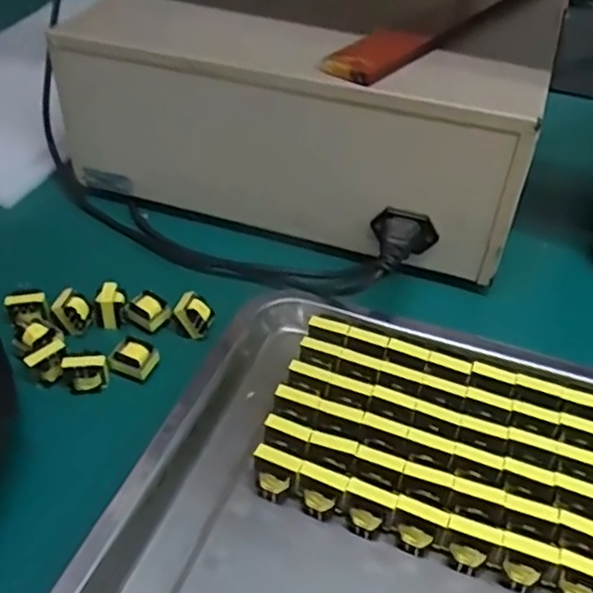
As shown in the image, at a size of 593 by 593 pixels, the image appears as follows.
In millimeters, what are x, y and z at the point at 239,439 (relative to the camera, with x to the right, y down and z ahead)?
(-33, 81, 379)

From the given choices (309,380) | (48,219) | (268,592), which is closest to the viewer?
(268,592)

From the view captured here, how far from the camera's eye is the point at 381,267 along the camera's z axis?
429mm

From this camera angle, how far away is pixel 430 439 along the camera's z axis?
1.173 feet

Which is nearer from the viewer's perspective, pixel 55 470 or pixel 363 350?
pixel 55 470

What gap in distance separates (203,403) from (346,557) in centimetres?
11.1

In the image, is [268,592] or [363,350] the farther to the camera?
[363,350]

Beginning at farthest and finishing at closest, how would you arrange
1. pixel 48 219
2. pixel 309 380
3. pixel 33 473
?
pixel 48 219
pixel 309 380
pixel 33 473

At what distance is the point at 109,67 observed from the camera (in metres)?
0.49

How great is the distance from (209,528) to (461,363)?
0.560 feet

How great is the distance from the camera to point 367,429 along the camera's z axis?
0.36 meters

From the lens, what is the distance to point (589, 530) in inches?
12.63

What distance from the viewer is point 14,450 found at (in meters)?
0.34

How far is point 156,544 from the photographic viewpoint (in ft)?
1.06

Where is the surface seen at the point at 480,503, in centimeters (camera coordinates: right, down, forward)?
(9.0, 10.2, 33.5)

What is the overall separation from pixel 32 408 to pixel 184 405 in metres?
0.09

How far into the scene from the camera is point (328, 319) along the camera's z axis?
41.7 cm

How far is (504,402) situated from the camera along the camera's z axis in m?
0.38

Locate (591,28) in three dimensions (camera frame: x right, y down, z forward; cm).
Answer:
(37.3, -33.9, 85.6)

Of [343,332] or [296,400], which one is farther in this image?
[343,332]

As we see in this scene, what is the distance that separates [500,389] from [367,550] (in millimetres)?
124

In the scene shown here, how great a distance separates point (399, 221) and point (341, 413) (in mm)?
147

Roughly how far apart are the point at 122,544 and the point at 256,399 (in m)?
0.12
